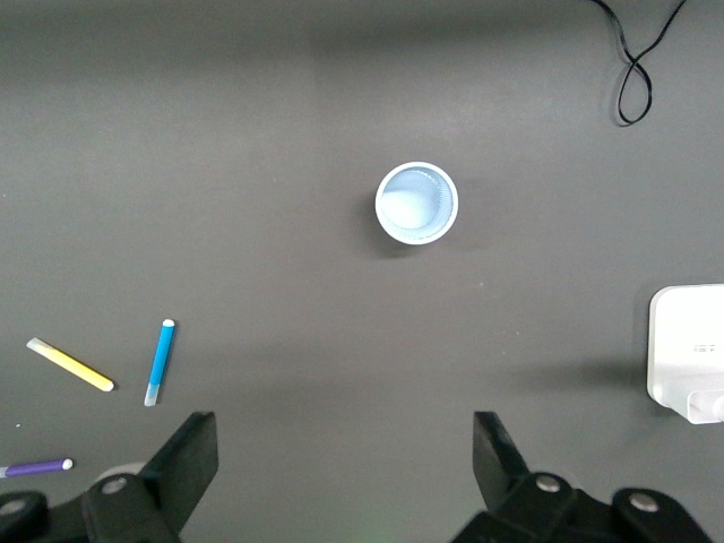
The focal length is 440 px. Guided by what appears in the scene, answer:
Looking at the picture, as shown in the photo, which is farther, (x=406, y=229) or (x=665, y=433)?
(x=665, y=433)

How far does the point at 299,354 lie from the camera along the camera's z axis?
0.619 metres

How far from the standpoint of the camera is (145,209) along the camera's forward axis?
593 millimetres

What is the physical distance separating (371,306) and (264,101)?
0.997ft

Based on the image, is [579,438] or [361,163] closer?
[361,163]

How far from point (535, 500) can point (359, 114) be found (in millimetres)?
530

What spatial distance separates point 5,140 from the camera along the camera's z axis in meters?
0.585

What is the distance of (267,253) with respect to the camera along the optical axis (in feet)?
1.958

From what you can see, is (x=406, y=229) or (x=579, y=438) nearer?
(x=406, y=229)

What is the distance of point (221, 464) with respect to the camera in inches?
25.74

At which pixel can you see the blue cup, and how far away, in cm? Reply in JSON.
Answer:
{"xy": [416, 203], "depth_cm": 57.0}

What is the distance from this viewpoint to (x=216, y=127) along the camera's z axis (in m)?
0.571

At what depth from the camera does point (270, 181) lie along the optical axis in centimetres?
58.0

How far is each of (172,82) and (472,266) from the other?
0.461m

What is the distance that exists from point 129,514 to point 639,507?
4.38 inches

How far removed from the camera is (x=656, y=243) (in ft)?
1.883

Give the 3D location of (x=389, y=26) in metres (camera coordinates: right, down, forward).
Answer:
(0.031, -0.307, 0.542)

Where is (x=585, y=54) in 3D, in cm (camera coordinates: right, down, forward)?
(27.3, -27.1, 53.8)
